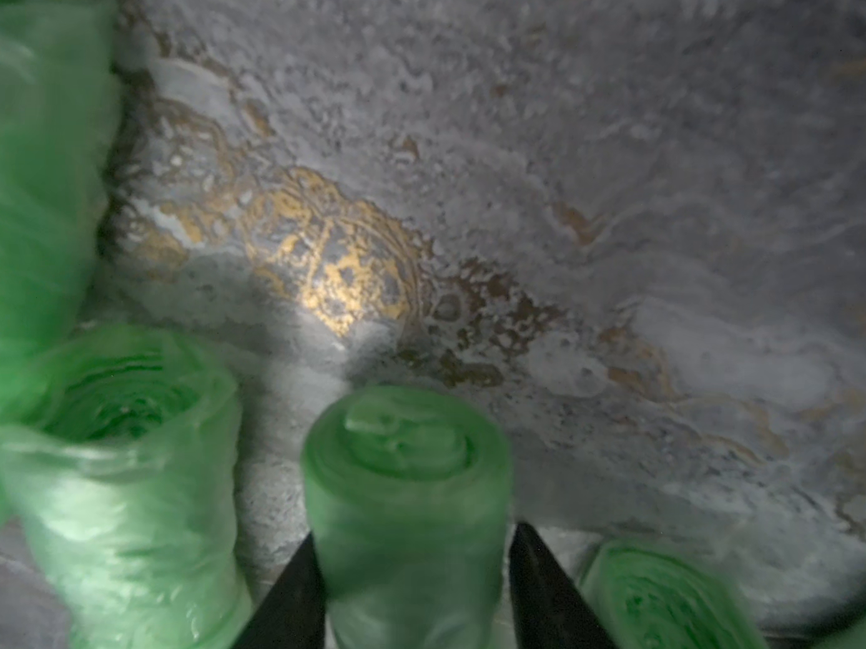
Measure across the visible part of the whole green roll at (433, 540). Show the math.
Physical size ≈ 3.4 cm
Opposite edges: (314, 540), (504, 540)
Size in pixels = 504 - 314 = 190 px
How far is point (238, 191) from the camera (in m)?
0.078
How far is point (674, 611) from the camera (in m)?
0.093
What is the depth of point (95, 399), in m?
0.082
